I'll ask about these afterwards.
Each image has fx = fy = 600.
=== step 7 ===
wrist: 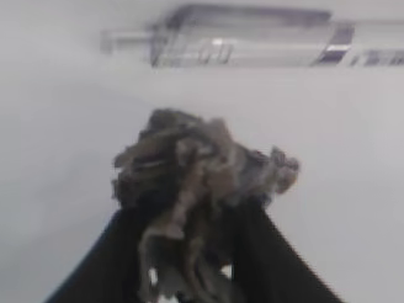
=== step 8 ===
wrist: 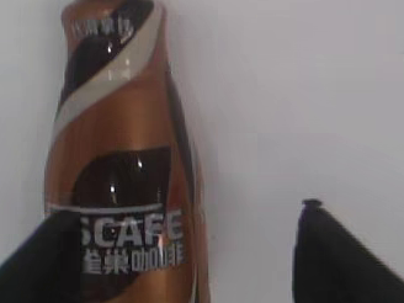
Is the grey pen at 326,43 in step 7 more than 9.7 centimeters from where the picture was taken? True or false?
True.
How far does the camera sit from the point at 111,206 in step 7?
The point at 111,206 in step 7 sits about 16.6 centimeters away.
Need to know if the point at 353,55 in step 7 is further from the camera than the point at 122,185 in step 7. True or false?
True.
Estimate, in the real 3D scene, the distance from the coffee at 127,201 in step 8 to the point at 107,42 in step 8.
approx 5.3 centimeters
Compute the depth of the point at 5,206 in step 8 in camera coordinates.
Estimated at 25.0 centimeters.
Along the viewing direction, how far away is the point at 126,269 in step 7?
Around 9.5 centimeters.
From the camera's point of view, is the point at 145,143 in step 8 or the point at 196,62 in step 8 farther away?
I think the point at 196,62 in step 8.
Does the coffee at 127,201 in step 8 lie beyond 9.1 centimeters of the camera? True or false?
True.
